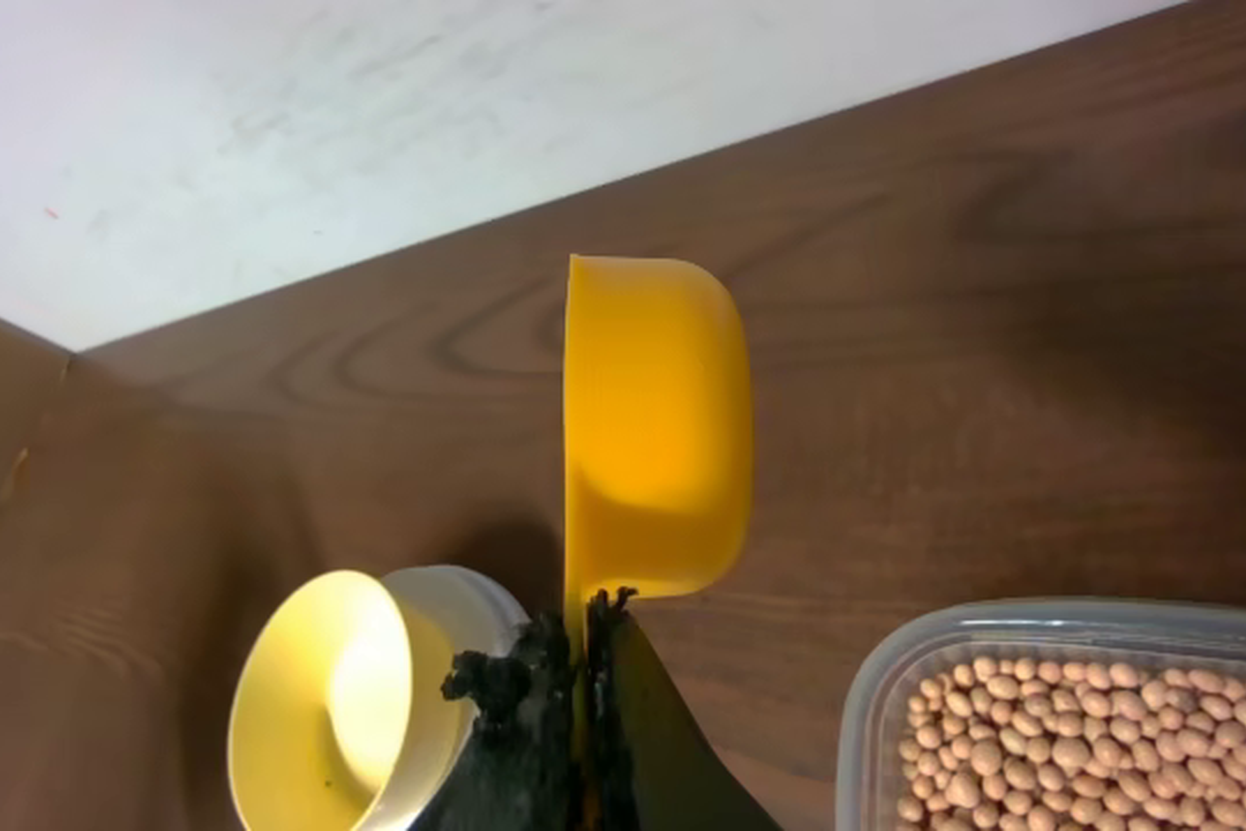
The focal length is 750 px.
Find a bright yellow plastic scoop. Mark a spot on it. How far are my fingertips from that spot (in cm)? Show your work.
Where the fingertips would meet: pixel (556, 686), depth ≈ 9.5 cm
Bright yellow plastic scoop: pixel (654, 335), depth ≈ 10.4 cm
Ahead = object depth - fingertip depth = 10.4 - 9.5 = 0.9 cm
Right of the fingertips ≈ 1.3 cm
Down from the fingertips ≈ -4.5 cm
Total distance = √(ahead² + right² + down²) = √(0.9² + 1.3² + (-4.5)²) = 4.8 cm
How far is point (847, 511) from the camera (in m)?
0.315
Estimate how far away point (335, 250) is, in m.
0.625
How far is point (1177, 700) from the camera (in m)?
0.191
